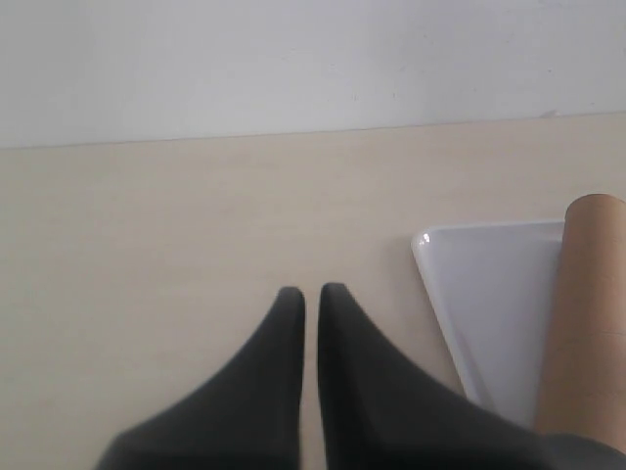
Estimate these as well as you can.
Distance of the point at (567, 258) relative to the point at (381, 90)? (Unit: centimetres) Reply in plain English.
About 35.8cm apart.
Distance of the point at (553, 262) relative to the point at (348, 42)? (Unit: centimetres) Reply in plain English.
About 35.9cm apart.
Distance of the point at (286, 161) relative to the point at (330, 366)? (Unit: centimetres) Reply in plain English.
About 51.6cm apart.
